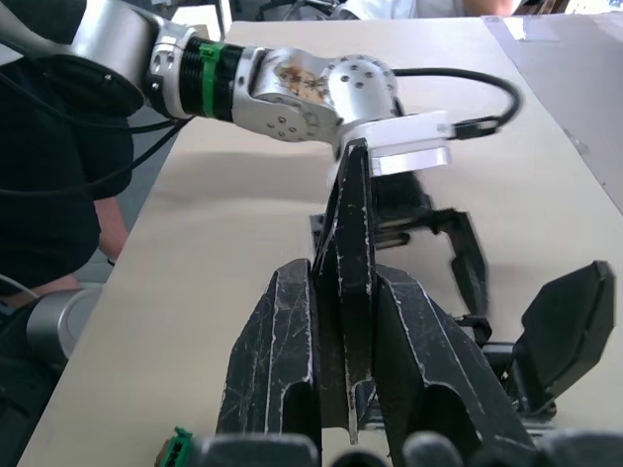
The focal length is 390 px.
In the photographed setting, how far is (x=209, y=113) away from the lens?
273 millimetres

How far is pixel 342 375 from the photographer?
0.08m

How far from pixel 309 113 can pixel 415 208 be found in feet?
0.32

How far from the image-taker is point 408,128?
193mm

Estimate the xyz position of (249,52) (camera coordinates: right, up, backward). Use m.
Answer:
(-0.042, 0.123, -0.261)

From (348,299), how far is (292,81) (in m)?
0.21

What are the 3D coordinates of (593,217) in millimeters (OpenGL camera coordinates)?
(199, 11, -269)

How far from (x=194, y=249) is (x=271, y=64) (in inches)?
5.32

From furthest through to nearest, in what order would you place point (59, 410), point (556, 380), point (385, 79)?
point (385, 79)
point (59, 410)
point (556, 380)

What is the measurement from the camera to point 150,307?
232 mm

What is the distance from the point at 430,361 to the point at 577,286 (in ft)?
0.29

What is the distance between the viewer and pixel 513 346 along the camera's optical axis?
162mm

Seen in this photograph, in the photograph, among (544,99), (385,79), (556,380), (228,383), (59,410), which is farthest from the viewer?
(544,99)

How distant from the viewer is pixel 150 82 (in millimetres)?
265

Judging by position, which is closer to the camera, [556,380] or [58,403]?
[556,380]

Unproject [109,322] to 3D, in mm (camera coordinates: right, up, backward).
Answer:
(-121, -53, -229)

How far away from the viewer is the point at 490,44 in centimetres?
48.3

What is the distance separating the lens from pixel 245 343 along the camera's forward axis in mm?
66

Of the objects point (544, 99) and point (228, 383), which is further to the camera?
point (544, 99)

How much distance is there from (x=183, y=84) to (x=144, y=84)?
0.03 m

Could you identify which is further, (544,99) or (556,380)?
(544,99)

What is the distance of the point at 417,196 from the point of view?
215mm

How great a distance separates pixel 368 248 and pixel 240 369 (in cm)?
3.6
